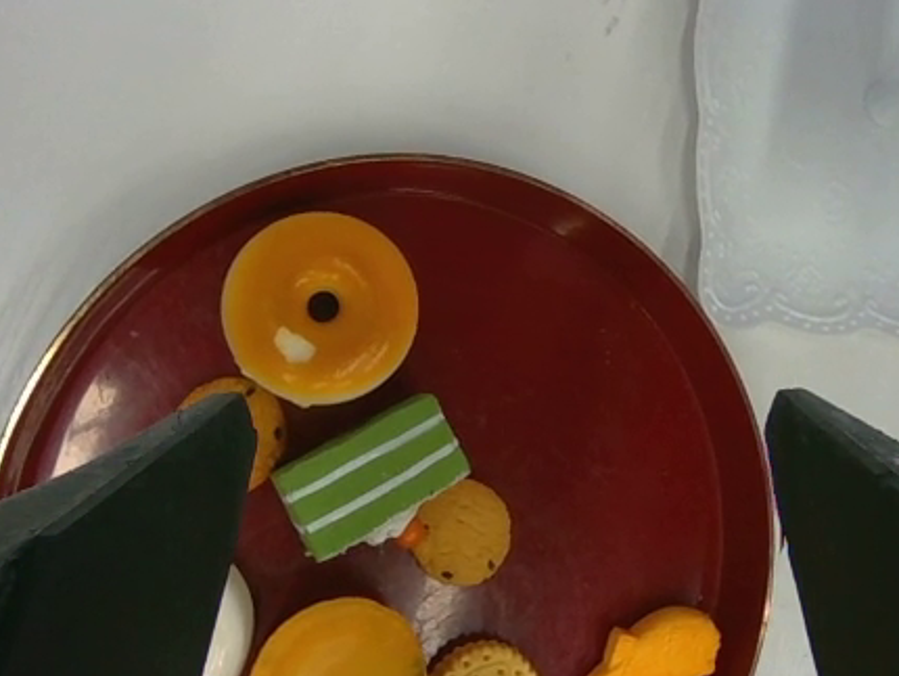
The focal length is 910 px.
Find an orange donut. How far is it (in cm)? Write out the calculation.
Pixel: (318, 287)
Endpoints: (222, 308), (417, 308)
Apparent span = 417 - 222 = 195 px
Physical span: about 6.9 cm
Depth = focal length * physical span / apparent span = 910 * 6.9 / 195 = 32.2 cm
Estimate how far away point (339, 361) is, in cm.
32.6
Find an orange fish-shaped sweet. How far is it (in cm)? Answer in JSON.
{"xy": [657, 660], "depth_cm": 36.9}
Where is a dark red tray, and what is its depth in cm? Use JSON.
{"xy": [569, 356], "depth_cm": 38.7}
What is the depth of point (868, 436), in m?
0.118
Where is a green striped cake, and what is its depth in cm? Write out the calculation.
Pixel: (354, 490)
Endpoints: (296, 524), (454, 439)
Apparent span = sqrt((454 - 296)^2 + (524 - 439)^2) = 179 px
Physical span: about 6.4 cm
Depth = focal length * physical span / apparent span = 910 * 6.4 / 179 = 32.5 cm
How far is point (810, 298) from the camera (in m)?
0.425
